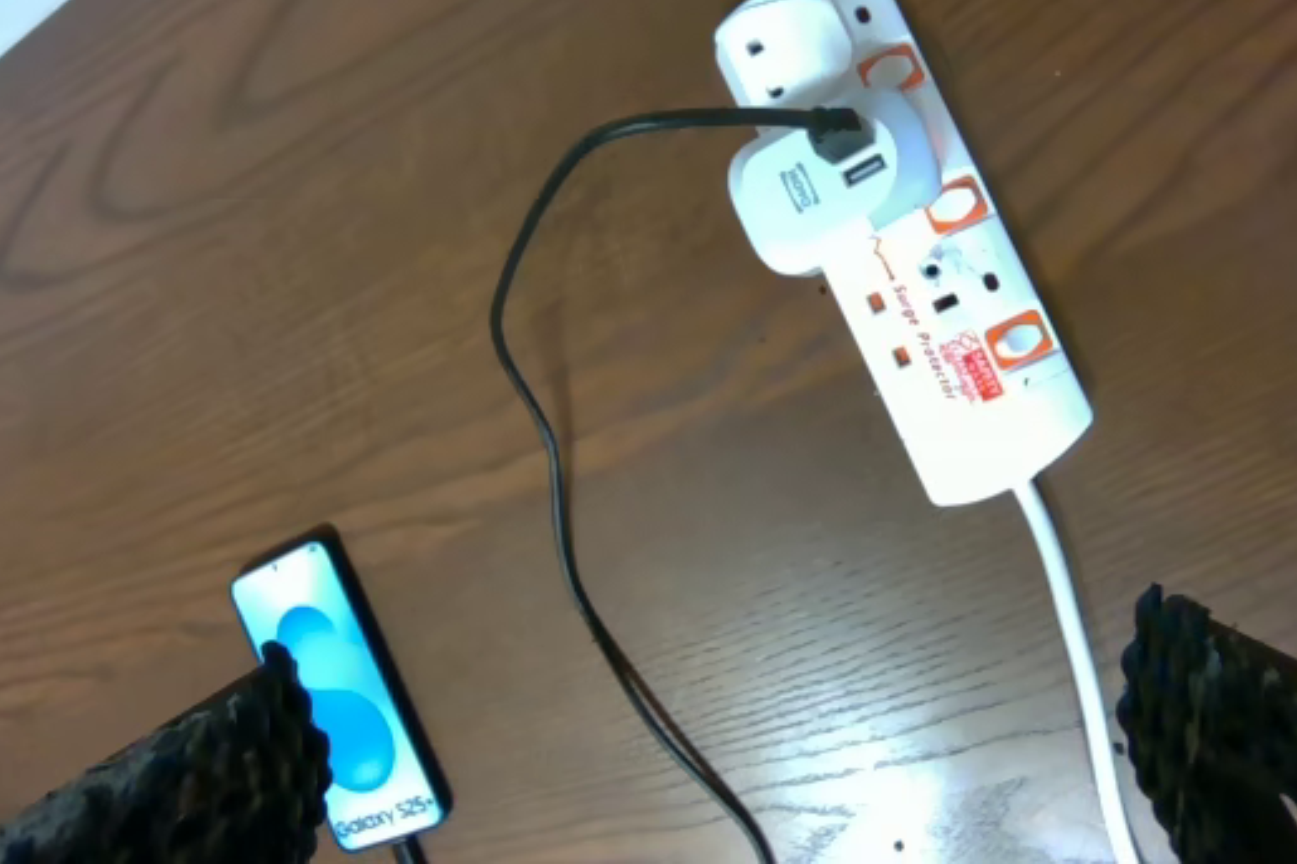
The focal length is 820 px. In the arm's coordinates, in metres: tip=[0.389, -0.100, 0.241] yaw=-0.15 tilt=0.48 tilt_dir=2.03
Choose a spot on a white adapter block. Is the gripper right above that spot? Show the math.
White adapter block: at (897, 235)
Going straight down, the gripper lands at: (874, 470)
Error right in the image ≈ 0.011 m
Error up in the image ≈ 0.091 m
Image right, in the arm's axes = (cos(yaw), sin(yaw)) = (cos(-0.15), sin(-0.15)) = (0.989, -0.149)
Image up, in the arm's axes = (-sin(yaw), cos(yaw)) = (0.149, 0.989)
Move = error right * image right + error up * image up = 0.011 * (0.989, -0.149) + 0.091 * (0.149, 0.989) = (0.024, 0.088) m
Goal = tip + move = (0.389, -0.100) + (0.024, 0.088) = (0.413, -0.012) m
Distance to move = sqrt(0.024^2 + 0.088^2) = 0.091 m
Lined up (within 0.02 m)? 0.091 >= 0.02, so no
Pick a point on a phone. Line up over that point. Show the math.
Phone: at (293, 590)
Going straight down, the gripper lands at: (874, 470)
Error right in the image ≈ -0.292 m
Error up in the image ≈ -0.073 m
Image right, in the arm's axes = (cos(yaw), sin(yaw)) = (cos(-0.15), sin(-0.15)) = (0.989, -0.149)
Image up, in the arm's axes = (-sin(yaw), cos(yaw)) = (0.149, 0.989)
Move = error right * image right + error up * image up = -0.292 * (0.989, -0.149) + (-0.073) * (0.149, 0.989) = (-0.300, -0.029) m
Goal = tip + move = (0.389, -0.100) + (-0.300, -0.029) = (0.089, -0.129) m
Distance to move = sqrt((-0.300)^2 + (-0.029)^2) = 0.301 m
Lined up before the move (within 0.02 m)? 0.301 >= 0.02, so no
